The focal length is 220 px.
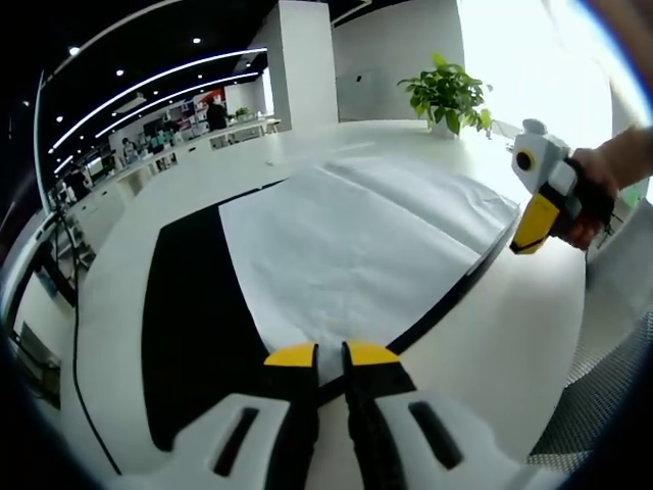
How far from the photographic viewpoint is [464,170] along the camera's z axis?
36.9cm

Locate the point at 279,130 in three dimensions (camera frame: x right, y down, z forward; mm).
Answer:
(-737, -1680, 2776)

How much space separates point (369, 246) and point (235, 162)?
509 millimetres

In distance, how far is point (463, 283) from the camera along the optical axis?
0.499 ft

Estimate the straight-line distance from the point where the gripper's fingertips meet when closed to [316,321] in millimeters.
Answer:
26

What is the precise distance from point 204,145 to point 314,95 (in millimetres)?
1589

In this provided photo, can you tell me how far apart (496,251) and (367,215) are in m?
0.15

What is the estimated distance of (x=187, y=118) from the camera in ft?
10.92

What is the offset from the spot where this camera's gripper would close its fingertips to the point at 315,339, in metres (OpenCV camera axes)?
(-0.012, 0.001, 0.011)

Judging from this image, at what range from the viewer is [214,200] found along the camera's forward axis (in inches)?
12.84

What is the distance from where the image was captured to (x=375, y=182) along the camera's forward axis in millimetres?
287

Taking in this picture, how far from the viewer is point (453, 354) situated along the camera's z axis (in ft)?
0.35

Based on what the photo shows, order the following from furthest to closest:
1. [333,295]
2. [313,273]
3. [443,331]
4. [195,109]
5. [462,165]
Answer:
1. [195,109]
2. [462,165]
3. [313,273]
4. [333,295]
5. [443,331]

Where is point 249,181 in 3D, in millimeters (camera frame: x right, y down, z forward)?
(-153, -122, 380)

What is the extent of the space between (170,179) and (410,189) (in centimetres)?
71.0

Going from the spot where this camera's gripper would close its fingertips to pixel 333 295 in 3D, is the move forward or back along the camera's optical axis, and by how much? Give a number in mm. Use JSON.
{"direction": "forward", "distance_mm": 37}

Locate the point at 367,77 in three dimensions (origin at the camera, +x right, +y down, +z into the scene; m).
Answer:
(0.575, -2.511, 2.463)

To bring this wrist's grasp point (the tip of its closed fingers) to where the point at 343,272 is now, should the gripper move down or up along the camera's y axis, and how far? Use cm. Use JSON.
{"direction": "up", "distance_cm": 3.7}

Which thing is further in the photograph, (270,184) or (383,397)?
(270,184)

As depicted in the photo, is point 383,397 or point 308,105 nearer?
point 383,397

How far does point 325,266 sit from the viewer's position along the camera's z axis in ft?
0.57

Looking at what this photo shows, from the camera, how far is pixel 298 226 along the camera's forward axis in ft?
0.75

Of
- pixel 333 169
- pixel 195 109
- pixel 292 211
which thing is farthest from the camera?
pixel 195 109

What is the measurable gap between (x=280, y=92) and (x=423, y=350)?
10.298 ft

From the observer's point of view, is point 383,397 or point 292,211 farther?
point 292,211

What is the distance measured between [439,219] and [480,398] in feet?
0.58

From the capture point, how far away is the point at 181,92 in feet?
12.73
